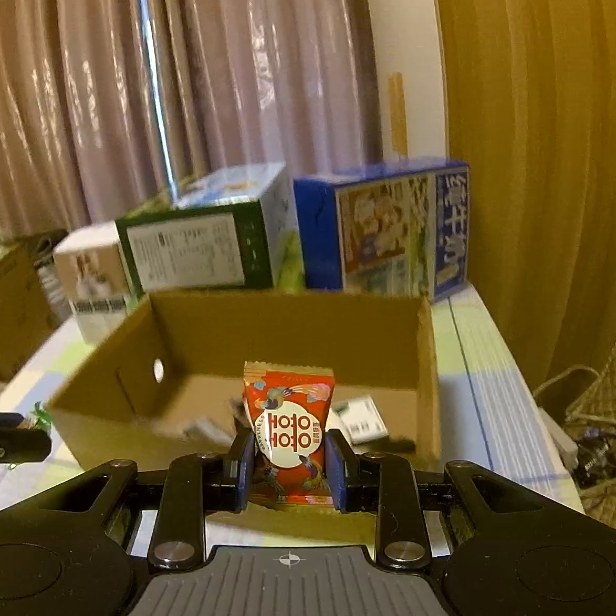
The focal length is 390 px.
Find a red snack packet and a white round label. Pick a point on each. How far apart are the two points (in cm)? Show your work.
Red snack packet: pixel (288, 401), depth: about 15.0 cm
White round label: pixel (288, 431), depth: about 14.2 cm
Difference across the image: about 1.0 cm
Depth difference = 15.0 - 14.2 = 0.8 cm
Total distance = sqrt(difference across the image^2 + depth difference^2) = sqrt(1.0^2 + 0.8^2) = 1.3 cm
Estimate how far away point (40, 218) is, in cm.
157.7
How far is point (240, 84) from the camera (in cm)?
121.0
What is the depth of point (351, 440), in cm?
36.5
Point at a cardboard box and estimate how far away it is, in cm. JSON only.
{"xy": [384, 228], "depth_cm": 50.1}
